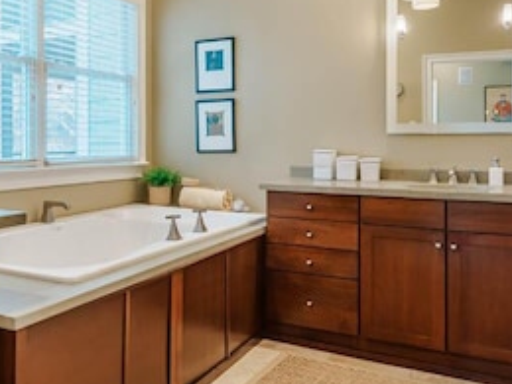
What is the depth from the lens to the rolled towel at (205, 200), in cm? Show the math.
Edge pixels: (177, 196), (233, 201)
Actual size across the view ≈ 37.2 cm
Apparent size = sqrt((233 - 177)^2 + (201 - 196)^2) = 56 px
Focal length ≈ 540 px
Depth = focal length * actual size / apparent size = 540 * 37.2 / 56 = 358.7 cm
